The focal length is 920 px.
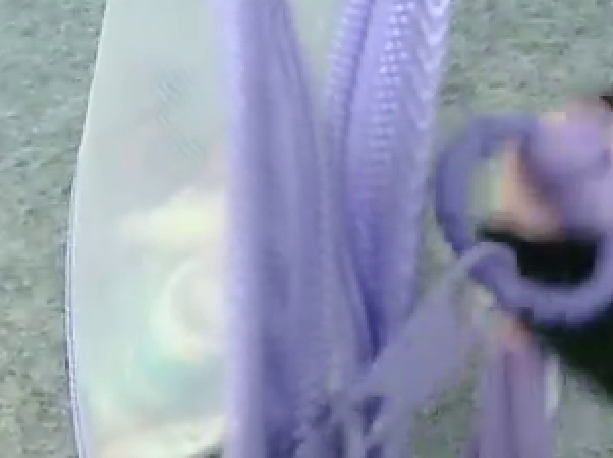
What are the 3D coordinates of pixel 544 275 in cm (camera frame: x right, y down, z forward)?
(3.2, 0.6, 12.3)

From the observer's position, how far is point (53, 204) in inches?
13.01

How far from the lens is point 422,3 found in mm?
95

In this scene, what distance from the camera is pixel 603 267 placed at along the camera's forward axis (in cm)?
11.6

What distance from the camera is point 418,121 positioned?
9.3 cm

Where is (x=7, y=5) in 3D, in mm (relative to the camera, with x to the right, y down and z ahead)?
(-123, -91, 394)

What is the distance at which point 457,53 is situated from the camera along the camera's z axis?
34.5 cm

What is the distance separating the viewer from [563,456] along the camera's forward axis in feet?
0.83

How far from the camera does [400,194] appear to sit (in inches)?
3.70

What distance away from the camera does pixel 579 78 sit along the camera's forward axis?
330 mm

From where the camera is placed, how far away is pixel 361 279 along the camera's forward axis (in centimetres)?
9.5
